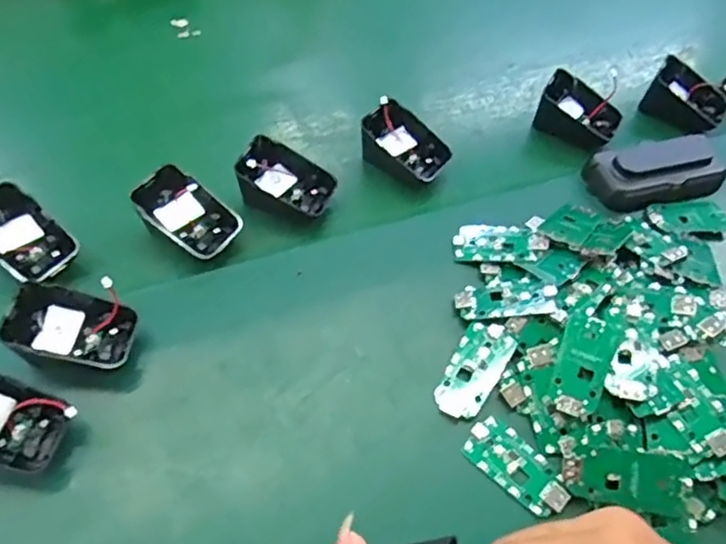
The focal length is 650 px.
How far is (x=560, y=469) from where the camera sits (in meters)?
0.373

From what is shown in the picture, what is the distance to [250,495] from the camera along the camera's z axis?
0.353 m

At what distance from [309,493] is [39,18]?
0.568 meters

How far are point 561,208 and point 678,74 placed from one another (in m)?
0.194

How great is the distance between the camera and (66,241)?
0.433 metres

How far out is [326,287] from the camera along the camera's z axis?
444 millimetres

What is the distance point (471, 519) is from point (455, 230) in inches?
7.94

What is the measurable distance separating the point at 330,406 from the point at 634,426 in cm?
17.9

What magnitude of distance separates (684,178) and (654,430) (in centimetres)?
21.5

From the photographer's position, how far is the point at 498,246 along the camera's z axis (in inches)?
17.77

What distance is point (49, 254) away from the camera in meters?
0.434

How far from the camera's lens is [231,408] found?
378 mm

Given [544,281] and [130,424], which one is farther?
[544,281]

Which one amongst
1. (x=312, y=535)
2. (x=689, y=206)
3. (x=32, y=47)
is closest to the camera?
(x=312, y=535)

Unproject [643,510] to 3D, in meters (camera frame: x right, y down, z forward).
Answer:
(0.156, 0.133, 0.358)

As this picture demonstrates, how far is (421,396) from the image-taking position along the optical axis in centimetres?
39.5

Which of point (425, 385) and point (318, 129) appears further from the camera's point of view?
point (318, 129)

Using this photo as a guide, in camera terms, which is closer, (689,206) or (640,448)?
(640,448)

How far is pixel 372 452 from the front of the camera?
14.77 inches

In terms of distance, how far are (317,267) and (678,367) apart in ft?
0.791

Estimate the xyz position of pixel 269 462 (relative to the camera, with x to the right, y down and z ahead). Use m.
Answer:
(-0.052, 0.107, 0.363)

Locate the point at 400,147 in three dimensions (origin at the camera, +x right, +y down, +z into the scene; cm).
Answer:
(2.9, -9.7, 50.2)

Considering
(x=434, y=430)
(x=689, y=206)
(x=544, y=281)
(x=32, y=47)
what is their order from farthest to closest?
(x=32, y=47)
(x=689, y=206)
(x=544, y=281)
(x=434, y=430)
